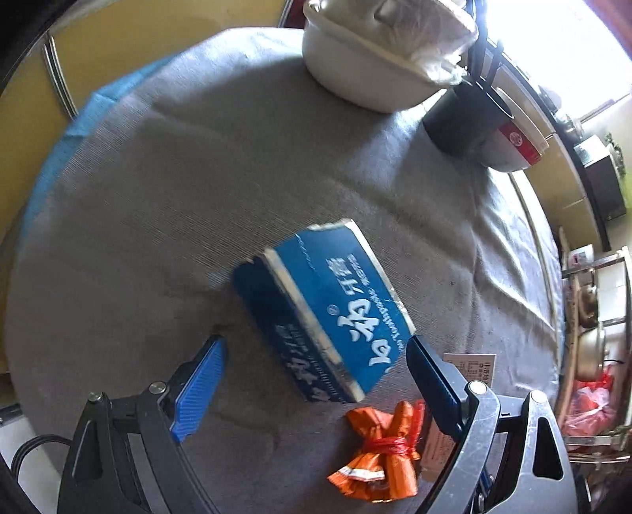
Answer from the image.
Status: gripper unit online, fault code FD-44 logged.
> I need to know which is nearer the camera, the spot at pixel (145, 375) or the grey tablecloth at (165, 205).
The spot at pixel (145, 375).
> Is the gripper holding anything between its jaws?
No, nothing is held between the jaws.
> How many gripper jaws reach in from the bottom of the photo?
Two gripper jaws reach in from the bottom.
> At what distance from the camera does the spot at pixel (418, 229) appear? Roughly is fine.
Roughly 20 centimetres.
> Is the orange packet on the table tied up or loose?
The orange packet is tied up with a red tie.
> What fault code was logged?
The logged fault code is FD-44.
